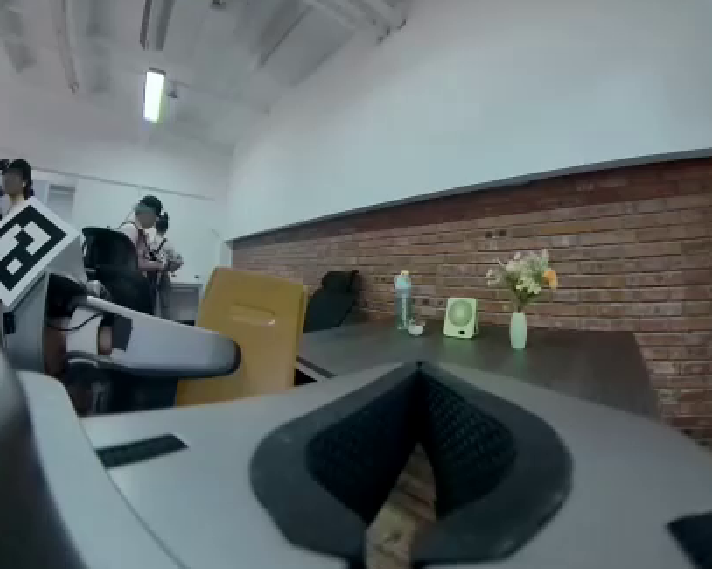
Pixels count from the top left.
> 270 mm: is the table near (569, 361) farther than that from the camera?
yep
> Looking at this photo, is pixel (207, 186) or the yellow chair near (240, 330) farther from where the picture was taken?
pixel (207, 186)
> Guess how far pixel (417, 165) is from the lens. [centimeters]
approximately 129.9 cm
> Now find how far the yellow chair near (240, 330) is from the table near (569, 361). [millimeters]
approximately 812 mm
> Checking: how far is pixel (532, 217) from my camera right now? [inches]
approximately 38.0 in
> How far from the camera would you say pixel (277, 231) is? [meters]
approximately 3.018 m
